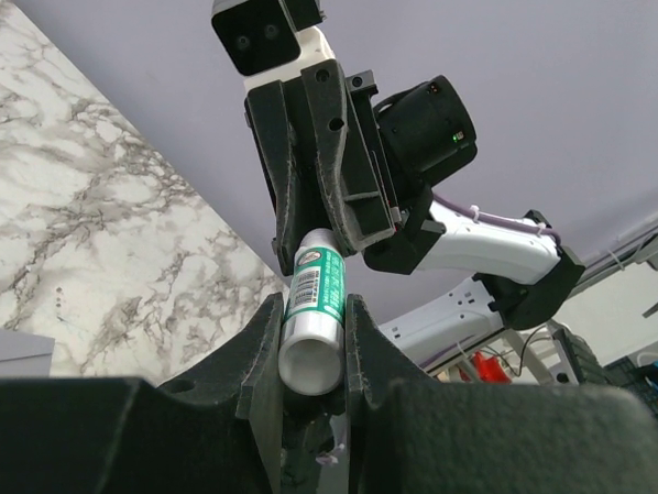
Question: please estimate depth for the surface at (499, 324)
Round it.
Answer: 20in

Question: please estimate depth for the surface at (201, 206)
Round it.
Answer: 31in

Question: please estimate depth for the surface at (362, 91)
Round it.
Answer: 10in

